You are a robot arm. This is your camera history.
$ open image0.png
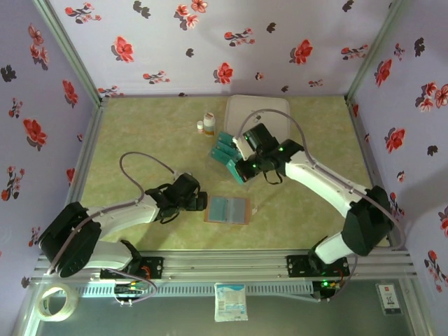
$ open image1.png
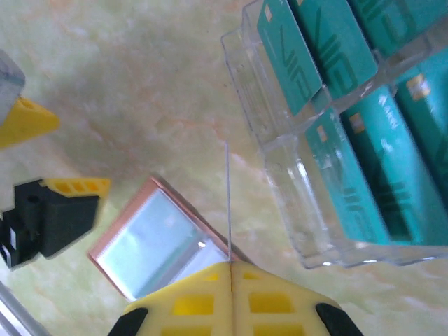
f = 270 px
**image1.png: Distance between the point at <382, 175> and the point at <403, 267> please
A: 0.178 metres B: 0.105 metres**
B

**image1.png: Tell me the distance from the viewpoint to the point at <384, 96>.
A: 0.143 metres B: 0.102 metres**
A

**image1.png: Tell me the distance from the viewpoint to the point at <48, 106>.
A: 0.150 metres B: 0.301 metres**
B

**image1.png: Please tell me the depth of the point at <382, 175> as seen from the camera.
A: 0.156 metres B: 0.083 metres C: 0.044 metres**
A

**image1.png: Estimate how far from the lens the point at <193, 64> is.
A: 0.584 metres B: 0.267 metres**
B

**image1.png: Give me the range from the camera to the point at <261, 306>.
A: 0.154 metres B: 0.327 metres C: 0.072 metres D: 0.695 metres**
C

